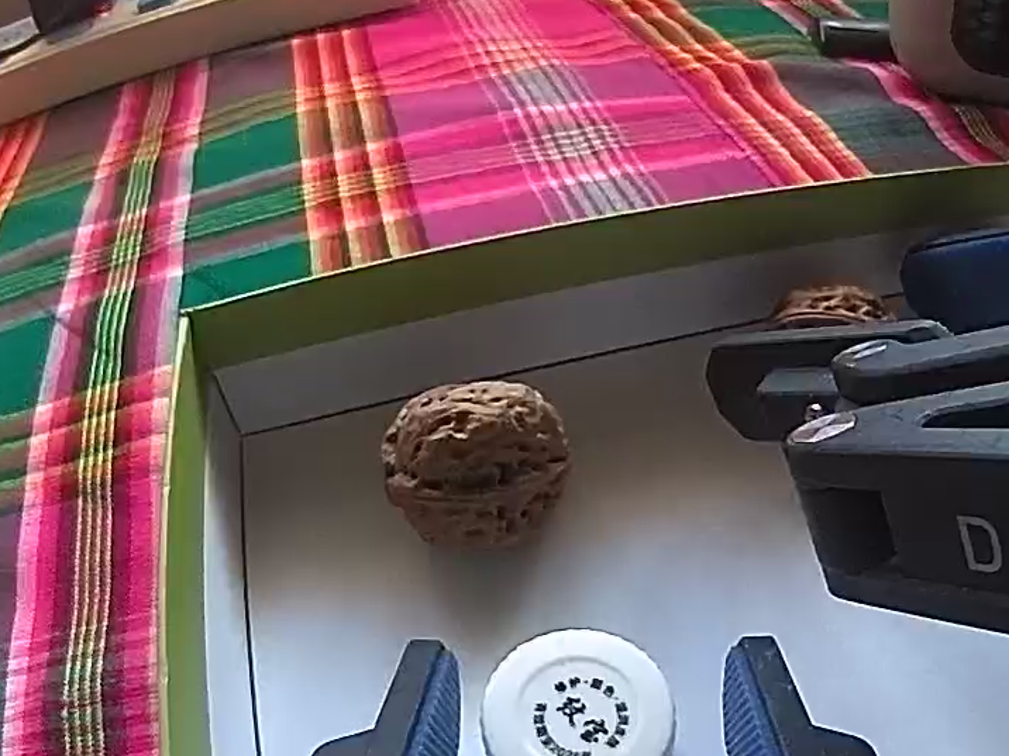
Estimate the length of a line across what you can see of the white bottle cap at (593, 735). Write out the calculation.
Actual span: about 2.6 cm
Edge pixels: (481, 735), (675, 735)
Apparent span = 675 - 481 = 194 px
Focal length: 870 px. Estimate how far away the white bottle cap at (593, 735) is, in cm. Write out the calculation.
Distance = focal length * actual span / apparent span = 870 * 2.6 / 194 = 11.7 cm
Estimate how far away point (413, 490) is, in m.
0.14
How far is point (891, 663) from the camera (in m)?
0.14
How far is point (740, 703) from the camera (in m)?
0.11
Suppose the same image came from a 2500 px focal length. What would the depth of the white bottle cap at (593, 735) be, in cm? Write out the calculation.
Distance = focal length * actual span / apparent span = 2500 * 2.6 / 194 = 33.5 cm
